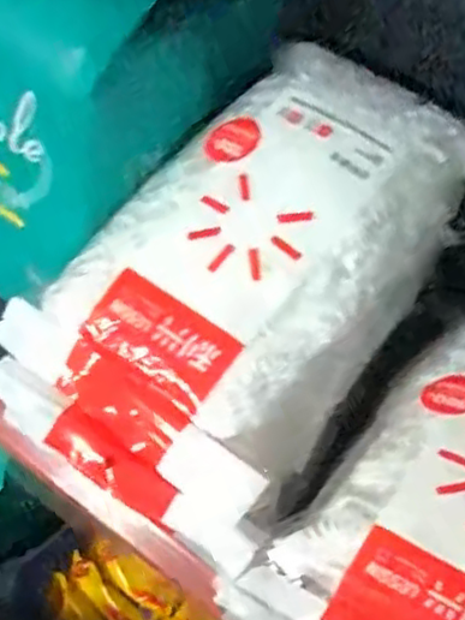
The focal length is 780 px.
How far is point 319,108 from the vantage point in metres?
0.49

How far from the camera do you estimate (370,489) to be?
0.44 meters

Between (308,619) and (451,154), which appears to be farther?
(451,154)

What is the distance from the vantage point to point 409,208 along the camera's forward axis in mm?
474

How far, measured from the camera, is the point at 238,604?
0.42m

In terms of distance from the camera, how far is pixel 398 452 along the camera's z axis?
45.8cm

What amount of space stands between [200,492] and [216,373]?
6.7cm

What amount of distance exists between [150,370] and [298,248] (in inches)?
4.22

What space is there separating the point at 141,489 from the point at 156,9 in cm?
32.5

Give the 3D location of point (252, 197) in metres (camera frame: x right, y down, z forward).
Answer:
(0.010, -0.062, 0.467)

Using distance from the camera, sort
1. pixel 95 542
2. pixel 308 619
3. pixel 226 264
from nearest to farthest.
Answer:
pixel 308 619 → pixel 226 264 → pixel 95 542

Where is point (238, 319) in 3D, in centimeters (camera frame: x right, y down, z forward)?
(0.2, 0.6, 43.7)

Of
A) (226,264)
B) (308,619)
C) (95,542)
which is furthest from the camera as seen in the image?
(95,542)

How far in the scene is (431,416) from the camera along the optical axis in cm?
47.3

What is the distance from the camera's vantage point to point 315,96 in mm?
497

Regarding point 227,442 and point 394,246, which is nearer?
point 227,442

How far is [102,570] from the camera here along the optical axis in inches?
28.90

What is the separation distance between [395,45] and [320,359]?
0.784 feet

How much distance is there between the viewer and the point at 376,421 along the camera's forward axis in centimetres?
49.2

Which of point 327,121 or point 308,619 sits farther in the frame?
point 327,121

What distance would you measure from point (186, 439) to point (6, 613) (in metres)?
0.44

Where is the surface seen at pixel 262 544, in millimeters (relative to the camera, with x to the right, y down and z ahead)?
(17, 131, 425)

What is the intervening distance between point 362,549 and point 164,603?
37.3 centimetres
